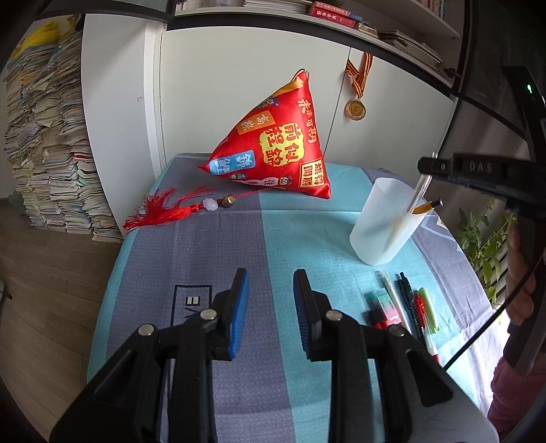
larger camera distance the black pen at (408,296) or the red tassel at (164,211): The red tassel
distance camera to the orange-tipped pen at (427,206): 7.6 inches
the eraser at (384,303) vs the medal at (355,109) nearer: The eraser
